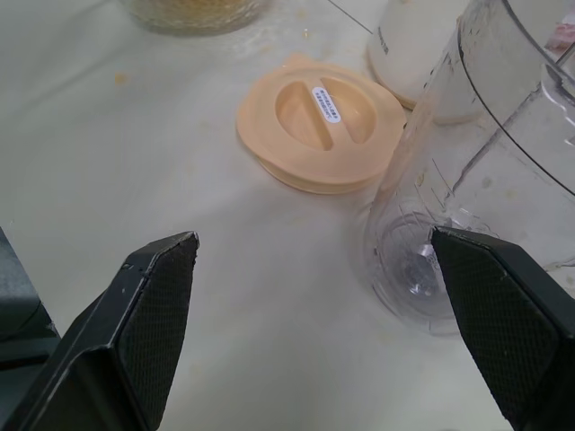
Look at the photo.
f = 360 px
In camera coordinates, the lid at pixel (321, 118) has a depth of 27.9 cm.
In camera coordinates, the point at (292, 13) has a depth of 38.2 cm.
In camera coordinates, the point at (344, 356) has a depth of 21.2 cm.
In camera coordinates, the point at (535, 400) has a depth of 6.2 cm.
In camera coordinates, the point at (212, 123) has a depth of 29.1 cm.
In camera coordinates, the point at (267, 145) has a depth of 26.6 cm.
